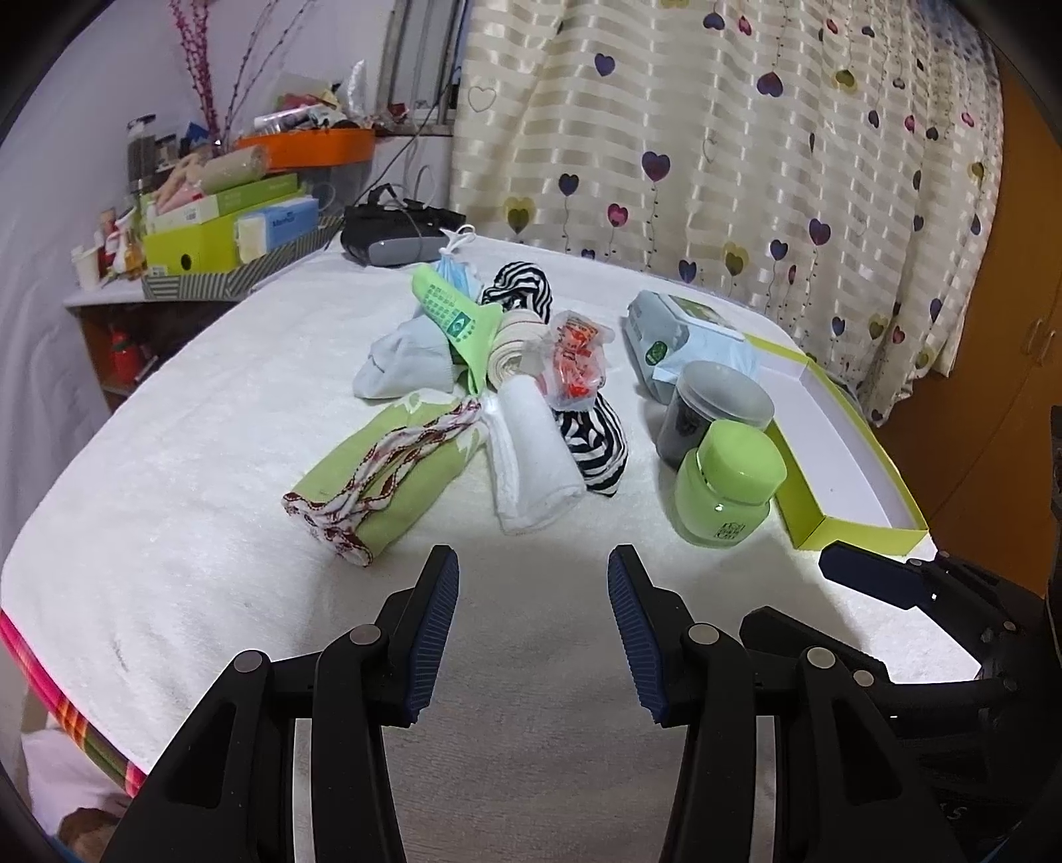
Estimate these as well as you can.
[request] If the black-and-white striped fabric seen at (x=522, y=286) were pushed to the white towel seen at (x=539, y=483), would it move closer to the viewer or farther from the viewer?
[reply] closer
[request] In the image, should the black-and-white striped fabric seen at (x=522, y=286) move up or down to reach the white towel seen at (x=539, y=483)?
[reply] down
[request] Would the white towel seen at (x=539, y=483) be too wide to fit between fingers spread 1.8 cm apart?
[reply] yes
